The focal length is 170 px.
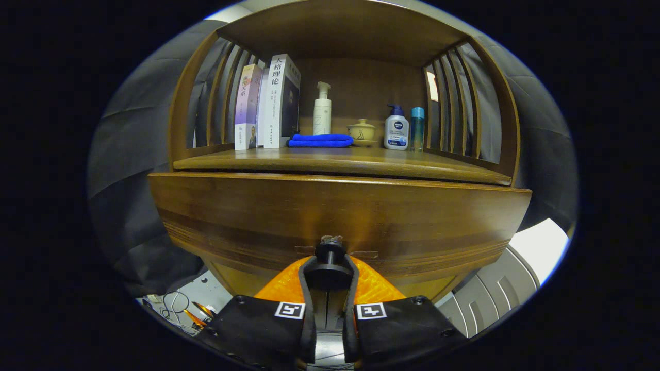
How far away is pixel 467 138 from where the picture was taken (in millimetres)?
255

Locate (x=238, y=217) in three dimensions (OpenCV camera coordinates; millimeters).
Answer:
(-93, 28, 146)

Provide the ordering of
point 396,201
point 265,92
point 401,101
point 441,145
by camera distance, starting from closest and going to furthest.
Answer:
point 396,201 → point 265,92 → point 441,145 → point 401,101

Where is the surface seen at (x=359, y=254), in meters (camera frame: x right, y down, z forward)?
(0.025, 0.070, 0.155)

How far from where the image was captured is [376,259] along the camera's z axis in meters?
0.16

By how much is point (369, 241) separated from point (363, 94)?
0.48 meters

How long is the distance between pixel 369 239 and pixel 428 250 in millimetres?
74

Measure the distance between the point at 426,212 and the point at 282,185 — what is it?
13.1 cm

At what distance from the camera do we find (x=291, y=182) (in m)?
0.13

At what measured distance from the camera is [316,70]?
0.40 meters

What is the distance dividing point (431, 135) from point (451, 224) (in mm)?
403

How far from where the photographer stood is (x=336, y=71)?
396 millimetres

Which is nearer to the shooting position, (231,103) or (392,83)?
(231,103)

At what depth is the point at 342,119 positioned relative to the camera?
0.46 m

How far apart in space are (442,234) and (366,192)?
10.3cm

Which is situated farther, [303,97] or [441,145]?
[303,97]

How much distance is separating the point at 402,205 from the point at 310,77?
20.56 inches

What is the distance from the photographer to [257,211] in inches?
5.63

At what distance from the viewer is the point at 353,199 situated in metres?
0.14

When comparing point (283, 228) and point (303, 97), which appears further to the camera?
point (303, 97)

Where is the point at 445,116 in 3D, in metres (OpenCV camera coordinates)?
(0.289, -0.227, 0.322)

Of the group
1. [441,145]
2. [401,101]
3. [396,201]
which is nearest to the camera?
[396,201]

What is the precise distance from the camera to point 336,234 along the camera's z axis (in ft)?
0.48
